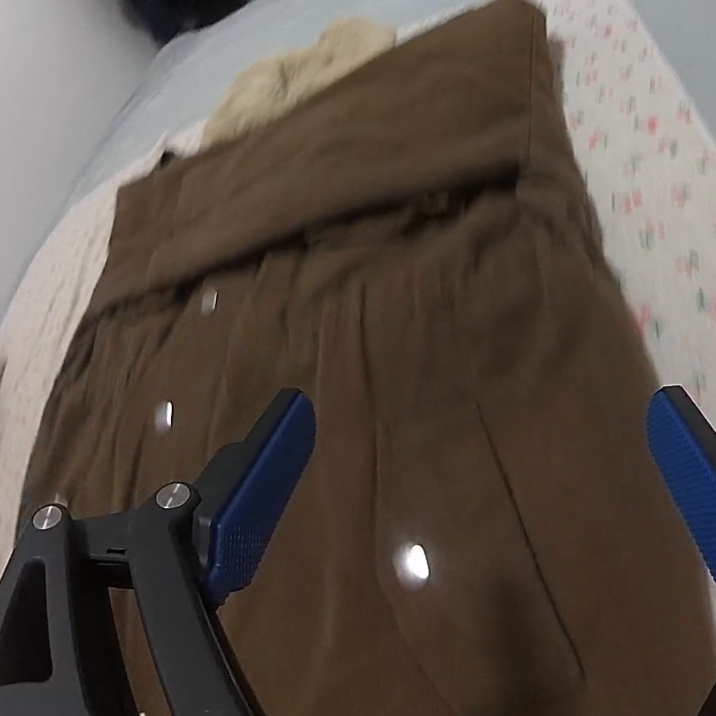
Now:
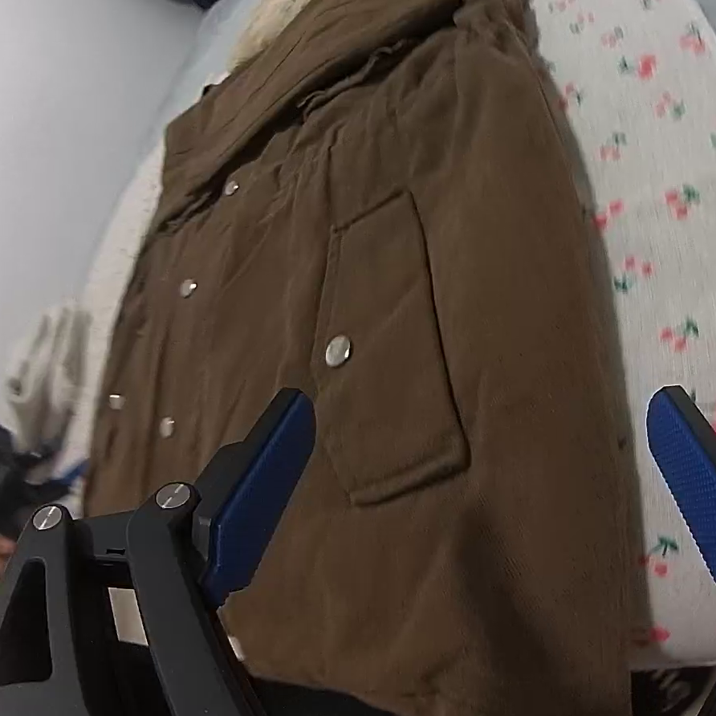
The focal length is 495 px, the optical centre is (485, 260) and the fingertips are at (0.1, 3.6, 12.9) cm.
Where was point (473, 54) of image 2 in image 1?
[552, 257]
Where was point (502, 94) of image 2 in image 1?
[588, 319]
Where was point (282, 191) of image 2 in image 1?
[293, 341]
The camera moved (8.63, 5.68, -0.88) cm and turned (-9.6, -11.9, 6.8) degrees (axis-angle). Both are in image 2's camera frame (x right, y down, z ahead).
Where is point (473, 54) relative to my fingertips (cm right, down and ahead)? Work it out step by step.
Match in image 1: (552, 257)
Lens distortion: small
Corrected for the turn = (552, 257) rotated by (9.6, 11.9, -6.8) degrees = (657, 156)
Parallax in x = 657 - 473 = 184 px
Pixels from centre = 657 - 485 = 172 px
Depth = (focal length * move right - pixels from centre * move ahead) / parallax = (495 * 8.63 - 172 * (-0.88)) / 184 = (4271.85 - (-151.36)) / 184 = 4423.21 / 184 = 24.0 cm
Right of the camera ~ -0.6 cm
Down from the camera ~ -10.6 cm
Offset = (right, down, depth) - fingertips = (-0.6, -10.6, 24.0) - (0.1, 3.6, 12.9) = (-0.7, -14.2, 11.1) cm
Between the fingers? no
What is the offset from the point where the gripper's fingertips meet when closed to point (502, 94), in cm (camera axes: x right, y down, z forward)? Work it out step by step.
Match in image 1: (588, 319)
Lens distortion: small
Corrected for the turn = (588, 319) rotated by (9.6, 11.9, -6.8) degrees = (703, 217)
Parallax in x = 703 - 502 = 201 px
Pixels from centre = 703 - 485 = 218 px
Depth = (focal length * move right - pixels from centre * move ahead) / parallax = (495 * 8.63 - 218 * (-0.88)) / 201 = (4271.85 - (-191.84)) / 201 = 4463.69 / 201 = 22.2 cm
Right of the camera ~ 0.8 cm
Down from the camera ~ -7.8 cm
Offset = (right, down, depth) - fingertips = (0.8, -7.8, 22.2) - (0.1, 3.6, 12.9) = (0.7, -11.4, 9.3) cm
Between the fingers? no
